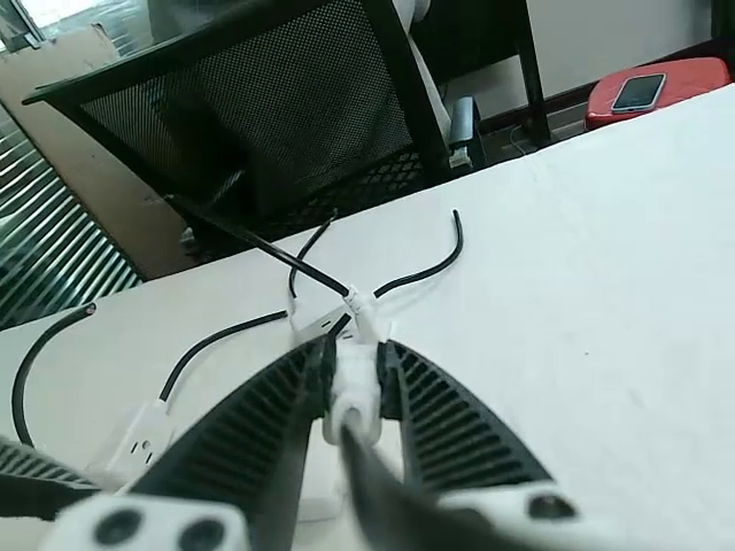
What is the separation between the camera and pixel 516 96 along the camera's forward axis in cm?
155.8

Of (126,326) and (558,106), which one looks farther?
(558,106)

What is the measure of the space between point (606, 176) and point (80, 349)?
1.479 feet

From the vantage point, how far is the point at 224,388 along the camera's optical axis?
342mm

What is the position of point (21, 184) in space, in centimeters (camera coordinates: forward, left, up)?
(86.9, 60.2, 15.4)

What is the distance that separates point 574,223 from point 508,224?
4.6 cm

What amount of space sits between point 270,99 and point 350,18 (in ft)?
0.450

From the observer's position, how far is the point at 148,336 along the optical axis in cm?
42.9

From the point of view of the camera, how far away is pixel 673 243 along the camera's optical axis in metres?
0.300

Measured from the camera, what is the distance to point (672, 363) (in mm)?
243

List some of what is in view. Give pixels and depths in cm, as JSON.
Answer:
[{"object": "white plug", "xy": [353, 402], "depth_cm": 12.2}]

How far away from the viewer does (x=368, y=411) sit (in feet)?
0.397

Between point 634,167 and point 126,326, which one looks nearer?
point 634,167

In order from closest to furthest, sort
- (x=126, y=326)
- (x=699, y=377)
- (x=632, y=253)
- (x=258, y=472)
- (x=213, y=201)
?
(x=258, y=472)
(x=699, y=377)
(x=632, y=253)
(x=126, y=326)
(x=213, y=201)

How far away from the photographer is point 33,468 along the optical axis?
17.0cm

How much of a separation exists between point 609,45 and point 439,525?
1.666 metres

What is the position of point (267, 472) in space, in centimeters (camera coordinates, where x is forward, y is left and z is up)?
(8.7, 1.9, -3.3)

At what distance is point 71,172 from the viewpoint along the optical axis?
37.23 inches
